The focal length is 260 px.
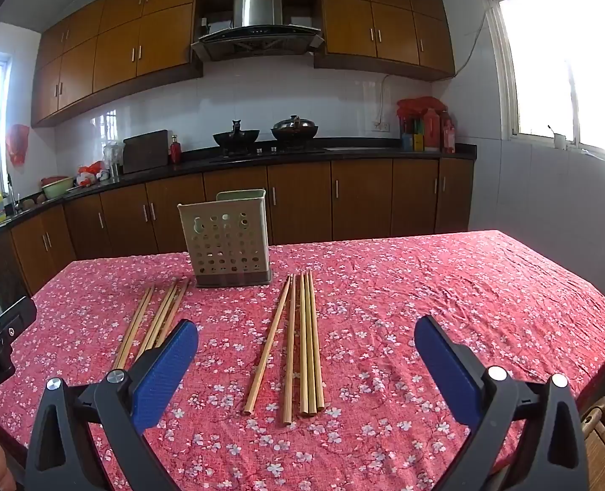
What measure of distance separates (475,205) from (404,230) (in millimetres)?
678

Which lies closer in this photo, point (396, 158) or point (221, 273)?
point (221, 273)

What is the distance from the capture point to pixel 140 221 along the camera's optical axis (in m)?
1.433

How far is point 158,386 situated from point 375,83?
93.69 inches

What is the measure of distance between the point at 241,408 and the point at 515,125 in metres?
2.101

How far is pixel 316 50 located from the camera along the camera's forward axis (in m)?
1.582

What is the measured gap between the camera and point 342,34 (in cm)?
135.9

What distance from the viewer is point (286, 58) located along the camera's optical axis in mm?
1689

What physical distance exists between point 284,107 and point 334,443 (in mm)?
2092

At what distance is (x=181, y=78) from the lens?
5.155ft

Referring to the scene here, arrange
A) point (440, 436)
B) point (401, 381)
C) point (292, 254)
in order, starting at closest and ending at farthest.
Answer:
1. point (440, 436)
2. point (401, 381)
3. point (292, 254)

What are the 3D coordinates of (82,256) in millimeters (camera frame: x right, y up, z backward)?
(-1641, -78, -1433)

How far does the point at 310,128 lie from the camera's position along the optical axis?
159.6 centimetres

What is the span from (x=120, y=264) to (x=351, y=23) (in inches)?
77.55

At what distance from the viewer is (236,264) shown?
1.331 feet

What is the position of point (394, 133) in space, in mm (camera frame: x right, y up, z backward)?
(796, 975, -2029)

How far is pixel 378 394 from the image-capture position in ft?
0.703

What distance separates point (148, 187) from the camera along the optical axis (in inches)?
53.80

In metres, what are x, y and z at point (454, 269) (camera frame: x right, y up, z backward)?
(0.286, -0.046, -0.432)

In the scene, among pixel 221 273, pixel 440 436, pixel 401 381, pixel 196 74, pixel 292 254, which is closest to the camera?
pixel 440 436

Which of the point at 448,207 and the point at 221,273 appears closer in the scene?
the point at 221,273

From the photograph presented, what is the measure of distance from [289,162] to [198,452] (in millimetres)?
1467

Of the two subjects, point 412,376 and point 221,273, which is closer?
point 412,376
